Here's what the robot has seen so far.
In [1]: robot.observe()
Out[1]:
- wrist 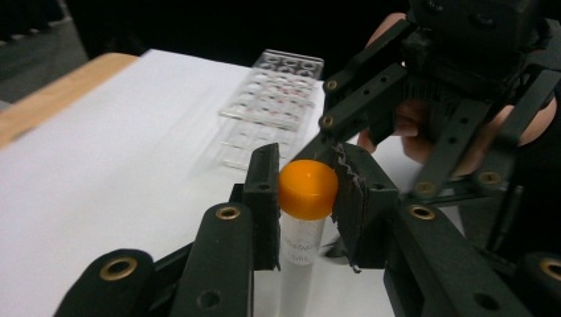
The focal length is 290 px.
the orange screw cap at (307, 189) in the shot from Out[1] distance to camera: 9.2 centimetres.
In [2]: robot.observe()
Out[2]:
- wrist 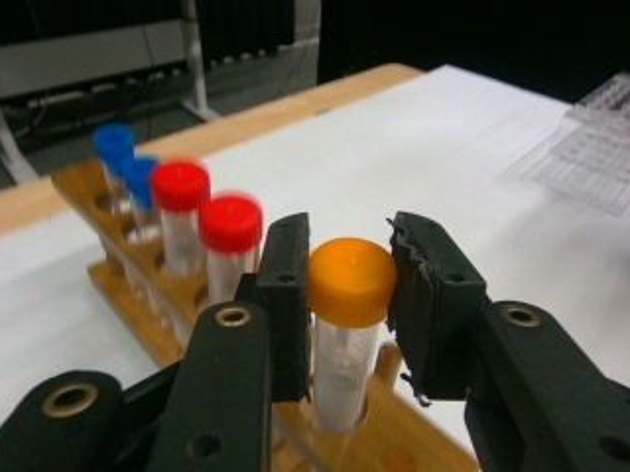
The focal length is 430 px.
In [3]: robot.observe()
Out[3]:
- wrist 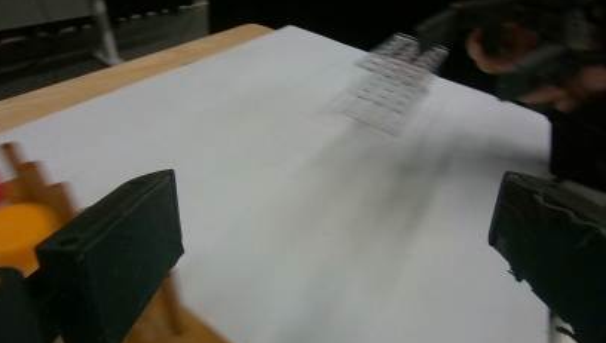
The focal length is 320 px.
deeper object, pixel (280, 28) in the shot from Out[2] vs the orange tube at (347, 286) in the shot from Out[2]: Pixel (280, 28) in the shot from Out[2].
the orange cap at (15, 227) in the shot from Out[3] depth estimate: 14.9 centimetres.
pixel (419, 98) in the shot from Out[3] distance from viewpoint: 50.0 centimetres.
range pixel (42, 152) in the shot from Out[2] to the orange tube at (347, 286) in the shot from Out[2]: 180.5 centimetres.
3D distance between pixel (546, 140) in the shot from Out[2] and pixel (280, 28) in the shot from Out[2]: 233.0 centimetres.
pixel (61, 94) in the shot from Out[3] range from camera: 41.0 centimetres.
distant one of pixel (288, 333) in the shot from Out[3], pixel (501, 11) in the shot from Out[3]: Pixel (501, 11) in the shot from Out[3].
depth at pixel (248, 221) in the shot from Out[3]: 27.6 centimetres.
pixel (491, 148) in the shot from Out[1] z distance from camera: 11.7 centimetres.
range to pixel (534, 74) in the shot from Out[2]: 104.9 centimetres.
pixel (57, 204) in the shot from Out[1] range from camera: 27.2 centimetres.
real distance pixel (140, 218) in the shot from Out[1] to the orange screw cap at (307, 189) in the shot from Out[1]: 22.8 centimetres.
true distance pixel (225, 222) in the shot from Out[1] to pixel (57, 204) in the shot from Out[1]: 28.6 centimetres.
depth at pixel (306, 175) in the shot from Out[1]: 9.8 centimetres.
